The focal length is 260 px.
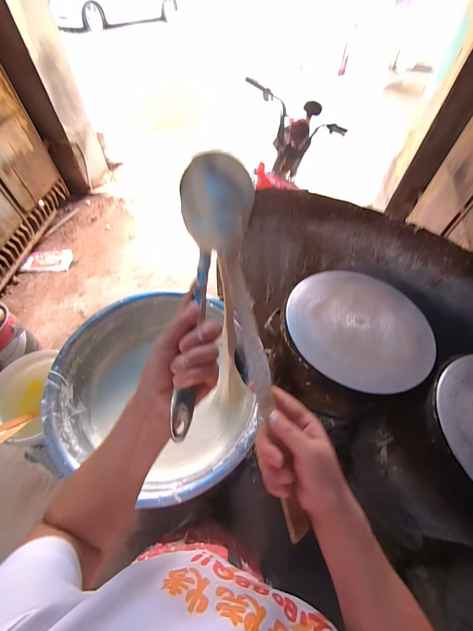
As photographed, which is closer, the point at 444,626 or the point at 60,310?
the point at 444,626

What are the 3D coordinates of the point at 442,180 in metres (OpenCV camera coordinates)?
(1.303, -0.849, 1.646)

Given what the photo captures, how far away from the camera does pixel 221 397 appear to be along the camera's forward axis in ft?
2.553

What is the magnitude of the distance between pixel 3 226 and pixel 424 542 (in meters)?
2.764

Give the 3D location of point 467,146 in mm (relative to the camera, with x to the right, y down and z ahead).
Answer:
(1292, -946, 1461)

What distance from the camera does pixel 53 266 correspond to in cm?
205.6

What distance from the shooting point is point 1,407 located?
796mm

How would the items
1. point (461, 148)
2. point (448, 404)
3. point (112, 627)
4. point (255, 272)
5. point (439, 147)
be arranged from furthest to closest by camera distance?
point (439, 147) > point (461, 148) > point (255, 272) > point (448, 404) > point (112, 627)

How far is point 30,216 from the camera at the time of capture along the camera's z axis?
2018 mm

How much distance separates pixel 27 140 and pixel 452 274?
2.704 metres

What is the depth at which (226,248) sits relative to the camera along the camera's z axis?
31.7 centimetres

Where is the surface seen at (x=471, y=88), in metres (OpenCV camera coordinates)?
(1.335, -1.290, 1.484)

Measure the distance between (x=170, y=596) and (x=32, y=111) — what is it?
2.854m

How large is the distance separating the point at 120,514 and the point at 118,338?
624mm

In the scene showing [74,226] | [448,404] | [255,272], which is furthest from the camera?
[74,226]

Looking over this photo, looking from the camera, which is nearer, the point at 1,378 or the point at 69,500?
the point at 69,500

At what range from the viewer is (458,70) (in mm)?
1553

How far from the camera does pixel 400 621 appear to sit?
0.805ft

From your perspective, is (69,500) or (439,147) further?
(439,147)

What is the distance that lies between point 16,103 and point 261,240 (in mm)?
2151

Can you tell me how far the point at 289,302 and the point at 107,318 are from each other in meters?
0.544

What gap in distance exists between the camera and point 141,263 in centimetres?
208.5

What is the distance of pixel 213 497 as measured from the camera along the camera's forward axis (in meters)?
1.197
